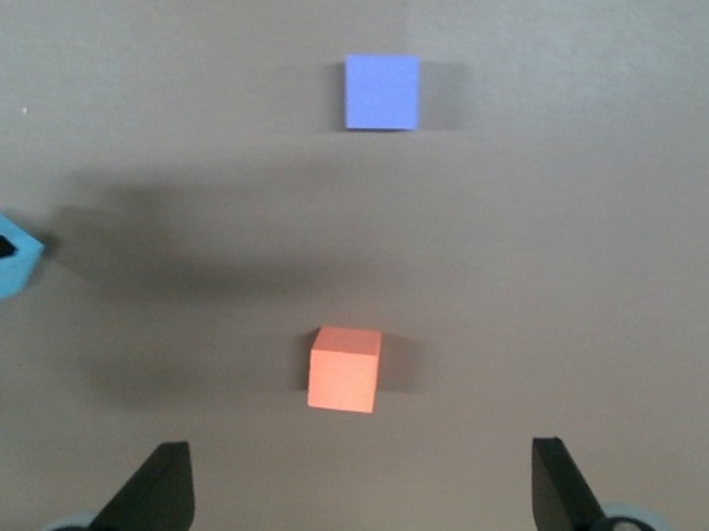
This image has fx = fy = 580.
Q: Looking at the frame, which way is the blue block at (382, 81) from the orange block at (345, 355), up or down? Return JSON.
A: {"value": "up"}
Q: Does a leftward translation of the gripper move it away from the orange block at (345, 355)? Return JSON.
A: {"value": false}
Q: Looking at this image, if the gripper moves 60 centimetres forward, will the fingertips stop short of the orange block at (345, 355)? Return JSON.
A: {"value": false}
